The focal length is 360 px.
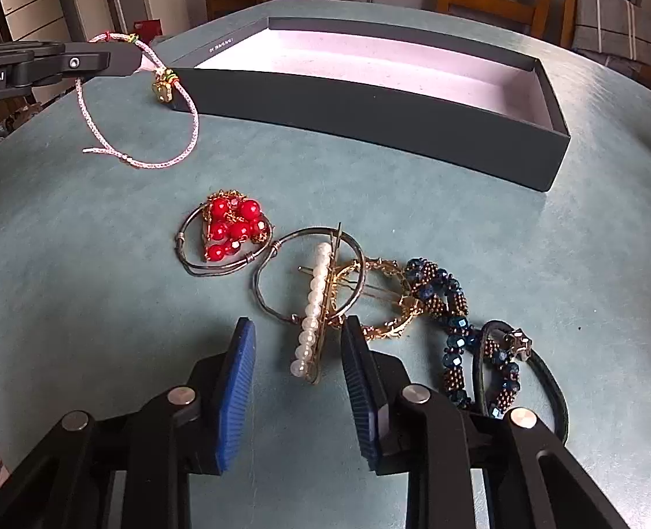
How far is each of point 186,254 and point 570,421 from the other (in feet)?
0.610

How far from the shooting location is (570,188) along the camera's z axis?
0.192 m

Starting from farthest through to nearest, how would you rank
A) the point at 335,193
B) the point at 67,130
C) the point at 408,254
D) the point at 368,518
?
1. the point at 67,130
2. the point at 335,193
3. the point at 408,254
4. the point at 368,518

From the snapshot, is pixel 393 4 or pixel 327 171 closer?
pixel 327 171

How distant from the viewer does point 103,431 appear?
0.065m

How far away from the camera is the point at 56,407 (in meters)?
0.109

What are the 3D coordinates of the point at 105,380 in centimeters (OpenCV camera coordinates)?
(-8.9, 4.9, 12.0)

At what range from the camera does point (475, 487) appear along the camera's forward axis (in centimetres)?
9.6

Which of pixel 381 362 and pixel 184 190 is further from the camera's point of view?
pixel 184 190

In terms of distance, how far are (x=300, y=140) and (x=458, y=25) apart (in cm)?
45.6

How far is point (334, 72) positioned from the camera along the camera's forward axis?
0.970 feet

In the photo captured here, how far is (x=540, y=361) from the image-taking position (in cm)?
12.0

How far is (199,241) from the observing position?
168mm

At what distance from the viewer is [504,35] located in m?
0.443

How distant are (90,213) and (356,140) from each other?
0.177 metres

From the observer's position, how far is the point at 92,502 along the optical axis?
4.9 cm

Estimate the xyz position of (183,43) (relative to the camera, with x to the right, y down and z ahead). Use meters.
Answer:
(-0.206, -0.326, 0.421)

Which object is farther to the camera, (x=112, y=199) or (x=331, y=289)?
(x=112, y=199)

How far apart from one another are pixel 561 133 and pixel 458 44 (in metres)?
0.181

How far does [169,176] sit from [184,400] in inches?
6.67

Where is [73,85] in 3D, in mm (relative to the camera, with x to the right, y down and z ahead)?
(-2369, -1675, 2425)

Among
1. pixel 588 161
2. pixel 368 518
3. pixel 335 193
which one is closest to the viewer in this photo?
pixel 368 518

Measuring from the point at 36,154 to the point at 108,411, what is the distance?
0.283m
